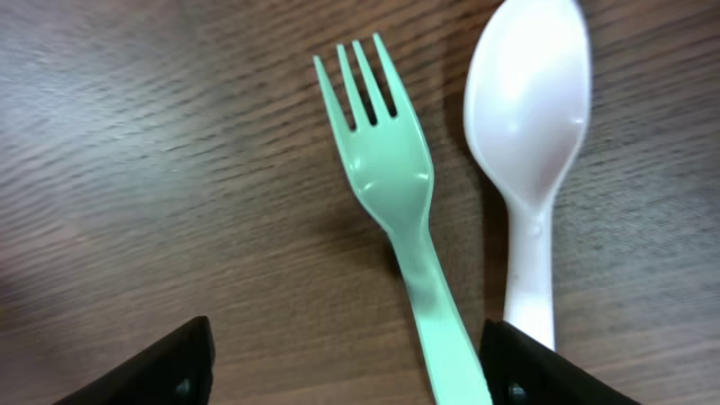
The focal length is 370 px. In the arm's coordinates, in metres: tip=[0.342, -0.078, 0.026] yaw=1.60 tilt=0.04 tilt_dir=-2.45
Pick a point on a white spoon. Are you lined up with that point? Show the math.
White spoon: at (529, 86)
Going straight down, the gripper lands at: (359, 258)
Error right in the picture ≈ 0.044 m
Error up in the picture ≈ 0.061 m
Picture right, in the arm's axes = (cos(yaw), sin(yaw)) = (cos(1.60), sin(1.60)) = (-0.029, 1.000)
Picture up, in the arm's axes = (-sin(yaw), cos(yaw)) = (-1.000, -0.029)
Move = error right · picture right + error up · picture up = 0.044 · (-0.029, 1.000) + 0.061 · (-1.000, -0.029) = (-0.062, 0.042) m
New position = tip + move = (0.342, -0.078) + (-0.062, 0.042) = (0.280, -0.036) m
Distance to move = √((-0.062)² + 0.042²) = 0.075 m
Lined up (within 0.02 m)? 0.075 ≥ 0.02, so no
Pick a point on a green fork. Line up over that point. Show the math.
Green fork: at (386, 159)
Going straight down, the gripper lands at: (359, 258)
Error right in the picture ≈ 0.008 m
Error up in the picture ≈ 0.040 m
Picture right, in the arm's axes = (cos(yaw), sin(yaw)) = (cos(1.60), sin(1.60)) = (-0.029, 1.000)
Picture up, in the arm's axes = (-sin(yaw), cos(yaw)) = (-1.000, -0.029)
Move = error right · picture right + error up · picture up = 0.008 · (-0.029, 1.000) + 0.040 · (-1.000, -0.029) = (-0.040, 0.007) m
New position = tip + move = (0.342, -0.078) + (-0.040, 0.007) = (0.302, -0.071) m
Distance to move = √((-0.040)² + 0.007²) = 0.041 m
Lined up to begin with (within 0.02 m)? 0.041 ≥ 0.02, so no
